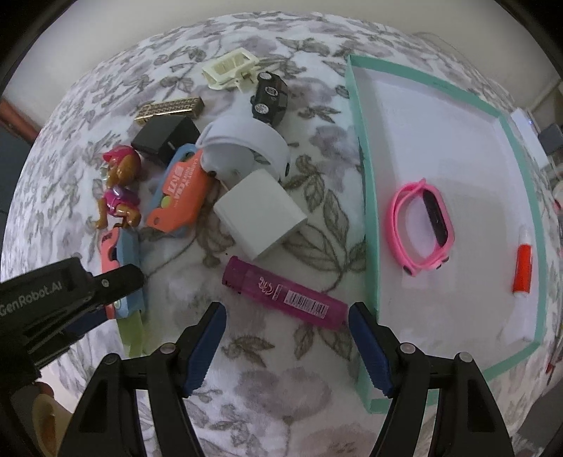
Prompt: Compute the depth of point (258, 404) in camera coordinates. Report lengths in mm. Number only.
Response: 125

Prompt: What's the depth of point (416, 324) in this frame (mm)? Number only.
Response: 129

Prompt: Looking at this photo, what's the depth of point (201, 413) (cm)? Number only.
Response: 12.4

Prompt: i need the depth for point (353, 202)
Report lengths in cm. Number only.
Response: 14.8

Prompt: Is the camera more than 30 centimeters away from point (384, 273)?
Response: Nope.

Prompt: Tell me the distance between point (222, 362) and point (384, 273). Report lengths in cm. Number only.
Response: 12.8

